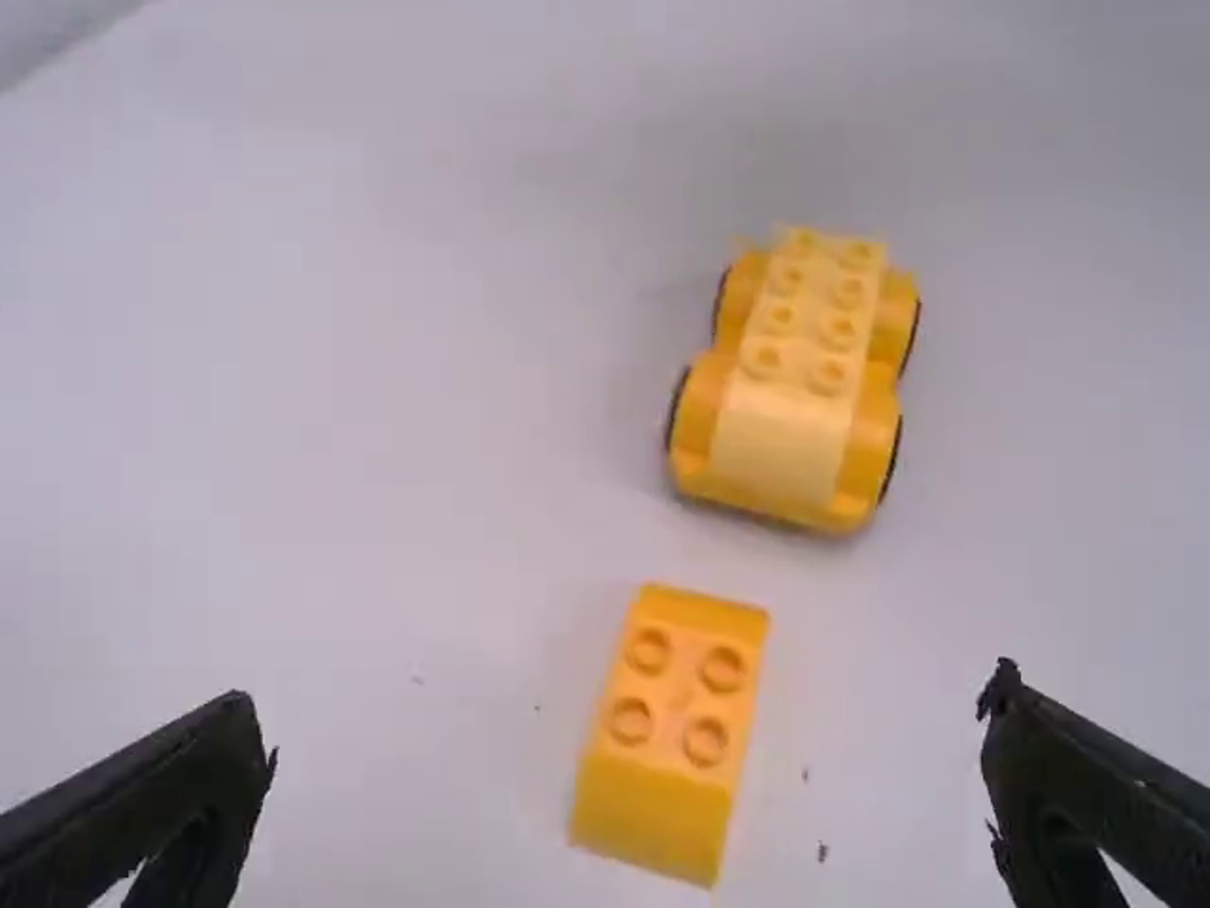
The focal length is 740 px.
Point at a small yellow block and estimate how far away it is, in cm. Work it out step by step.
Location: (672, 729)
Endpoints: (639, 865), (698, 595)
Size in pixels = √((698 - 639)² + (865 - 595)²) = 276 px
Real size ≈ 5.8 cm
Distance = focal length × real size / size in pixels = 740 × 5.8 / 276 = 15.6 cm
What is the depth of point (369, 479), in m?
0.219
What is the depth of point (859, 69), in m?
0.346
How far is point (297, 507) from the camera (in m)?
0.214
